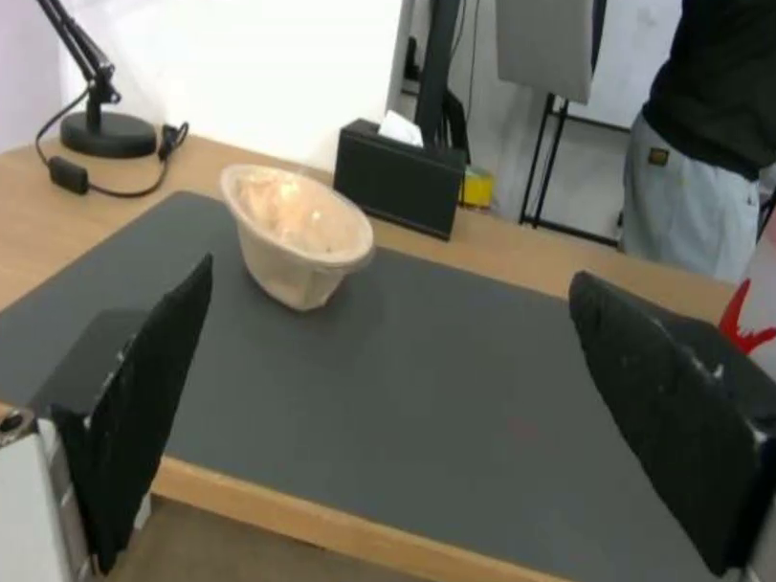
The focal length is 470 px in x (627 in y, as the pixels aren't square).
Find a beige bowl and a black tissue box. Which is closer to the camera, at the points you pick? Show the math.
Beige bowl: at (326, 232), depth ≈ 53.7 cm
Black tissue box: at (407, 184), depth ≈ 72.3 cm
Depths: 53.7 < 72.3
Closer to the camera: beige bowl
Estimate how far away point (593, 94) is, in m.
2.668
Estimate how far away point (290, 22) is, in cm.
85.6
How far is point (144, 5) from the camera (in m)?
0.891
